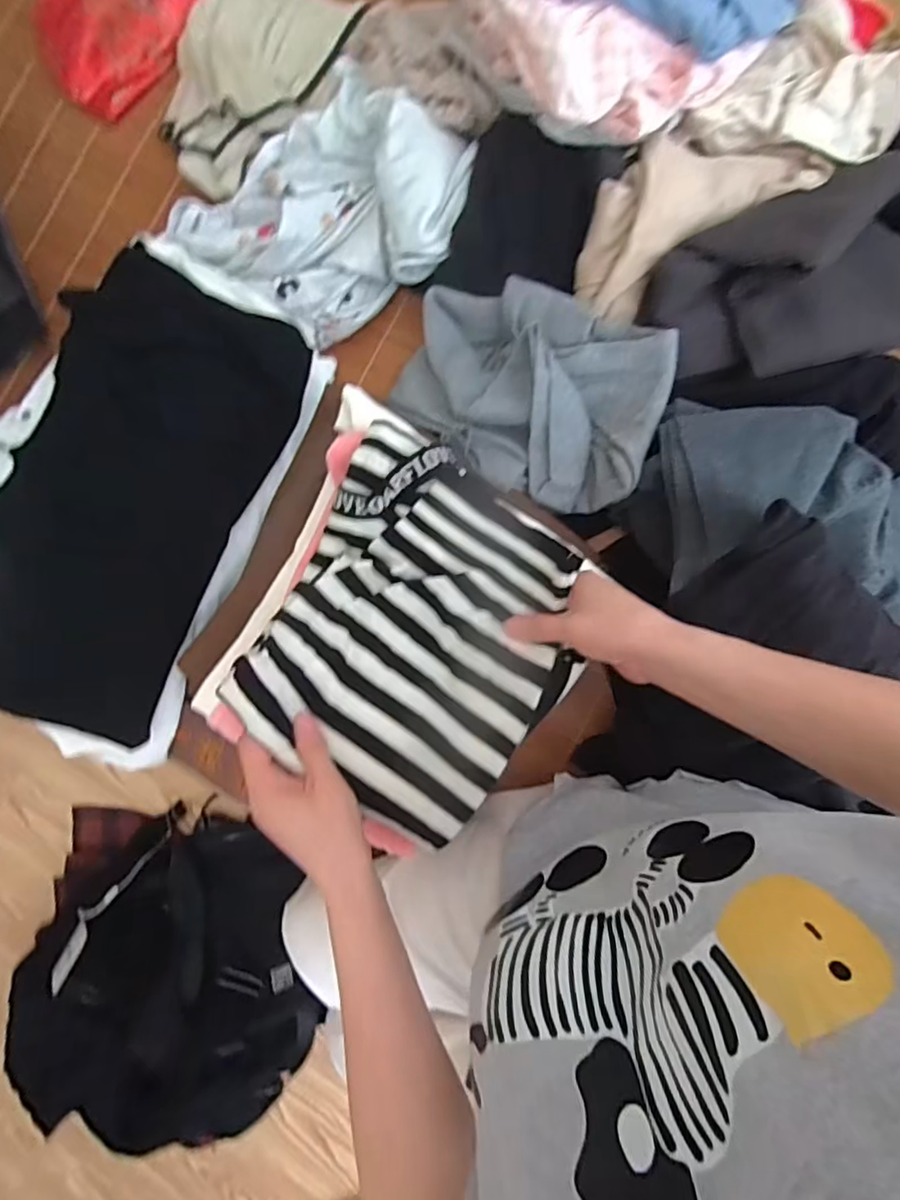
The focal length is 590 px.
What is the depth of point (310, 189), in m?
0.571
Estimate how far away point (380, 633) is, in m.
0.424
